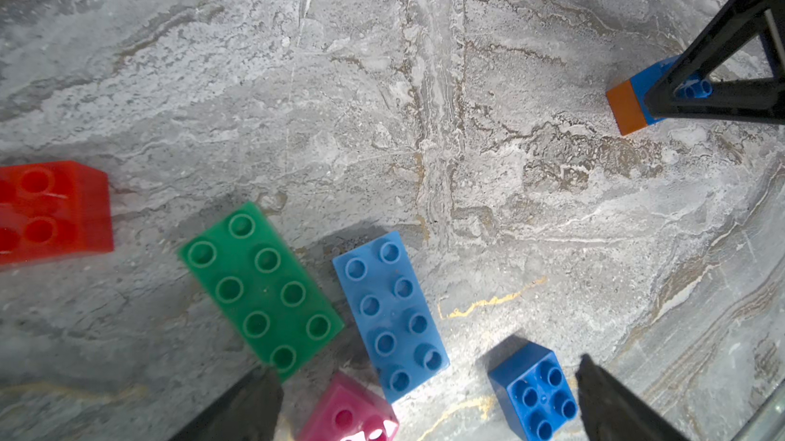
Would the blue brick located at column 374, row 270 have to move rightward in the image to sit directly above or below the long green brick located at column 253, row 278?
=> No.
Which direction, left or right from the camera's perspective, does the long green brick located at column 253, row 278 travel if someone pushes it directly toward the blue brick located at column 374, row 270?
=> Right.
